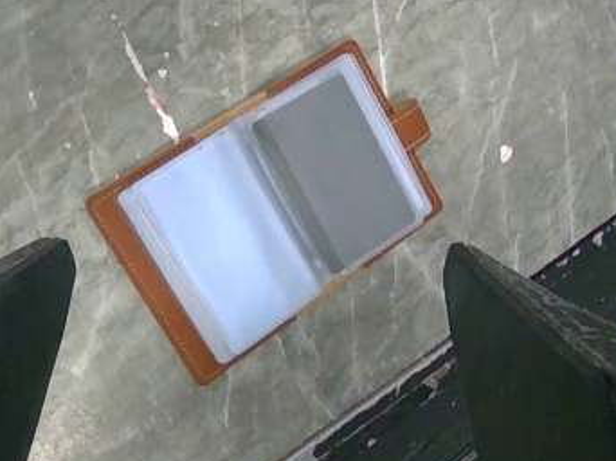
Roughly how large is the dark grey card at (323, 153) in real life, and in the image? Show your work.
Actual size ≈ 8.6 cm
Edges: (293, 99), (376, 248)
Apparent size = sqrt((376 - 293)^2 + (248 - 99)^2) = 171 px
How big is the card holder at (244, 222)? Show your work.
Actual size ≈ 16.8 cm
Edges: (141, 294), (422, 115)
Apparent size = sqrt((422 - 141)^2 + (294 - 115)^2) = 333 px
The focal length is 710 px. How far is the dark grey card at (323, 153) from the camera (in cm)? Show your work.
Depth = focal length * actual size / apparent size = 710 * 8.6 / 171 = 35.7 cm
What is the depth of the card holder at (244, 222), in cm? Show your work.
Depth = focal length * actual size / apparent size = 710 * 16.8 / 333 = 35.8 cm
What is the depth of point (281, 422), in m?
0.349
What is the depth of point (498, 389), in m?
0.121
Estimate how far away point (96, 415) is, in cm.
31.3
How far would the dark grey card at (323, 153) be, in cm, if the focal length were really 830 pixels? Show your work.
Depth = focal length * actual size / apparent size = 830 * 8.6 / 171 = 41.7 cm
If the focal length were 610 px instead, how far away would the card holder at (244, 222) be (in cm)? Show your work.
Depth = focal length * actual size / apparent size = 610 * 16.8 / 333 = 30.8 cm
